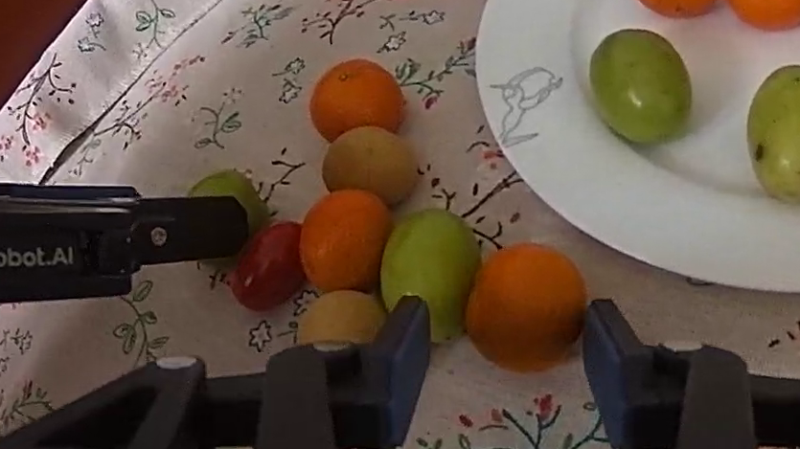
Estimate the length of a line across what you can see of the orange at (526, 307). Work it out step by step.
Physical size ≈ 3.1 cm
Endpoints: (510, 370), (543, 245)
Apparent size = √((543 - 510)² + (370 - 245)²) = 129 px
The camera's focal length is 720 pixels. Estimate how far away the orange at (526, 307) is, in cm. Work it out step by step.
Distance from the camera = focal length × physical size / apparent size = 720 × 3.1 / 129 = 17.3 cm
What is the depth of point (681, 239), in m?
0.17
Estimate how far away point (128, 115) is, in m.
0.32
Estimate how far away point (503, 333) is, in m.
0.16
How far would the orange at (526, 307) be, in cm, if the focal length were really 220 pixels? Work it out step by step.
Distance from the camera = focal length × physical size / apparent size = 220 × 3.1 / 129 = 5.3 cm
